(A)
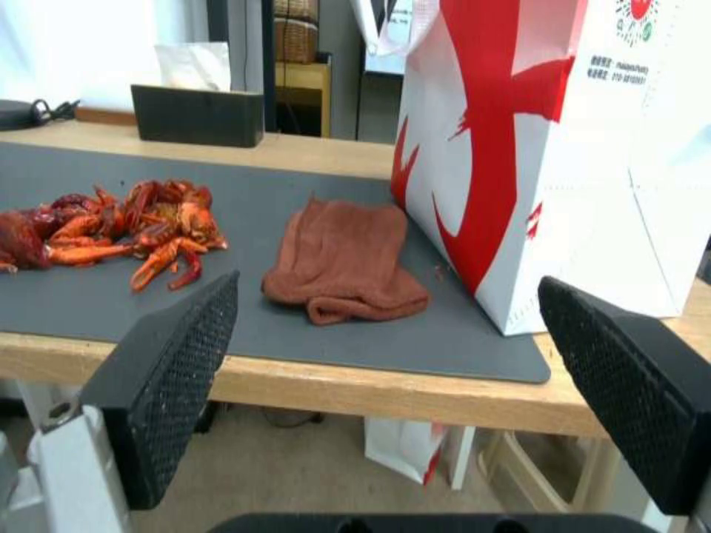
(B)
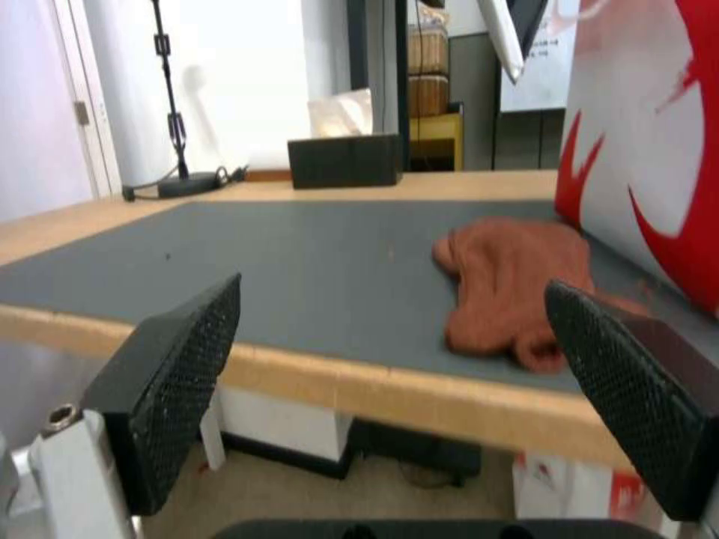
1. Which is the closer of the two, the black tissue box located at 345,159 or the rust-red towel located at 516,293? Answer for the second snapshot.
rust-red towel
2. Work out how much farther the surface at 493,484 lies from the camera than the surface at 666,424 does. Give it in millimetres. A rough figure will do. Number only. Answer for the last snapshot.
1003
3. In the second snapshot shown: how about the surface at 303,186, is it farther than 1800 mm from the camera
Nope.
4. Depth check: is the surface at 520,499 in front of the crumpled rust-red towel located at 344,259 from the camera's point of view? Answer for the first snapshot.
Nope.
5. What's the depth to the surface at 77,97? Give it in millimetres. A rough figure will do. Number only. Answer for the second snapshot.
943
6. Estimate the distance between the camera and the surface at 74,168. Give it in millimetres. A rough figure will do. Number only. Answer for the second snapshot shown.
937
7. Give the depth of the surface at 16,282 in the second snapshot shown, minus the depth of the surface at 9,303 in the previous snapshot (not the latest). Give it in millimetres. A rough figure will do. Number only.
140
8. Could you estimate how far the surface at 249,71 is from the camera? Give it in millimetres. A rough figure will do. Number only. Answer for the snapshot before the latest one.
1223
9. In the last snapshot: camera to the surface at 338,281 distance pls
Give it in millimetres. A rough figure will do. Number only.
354
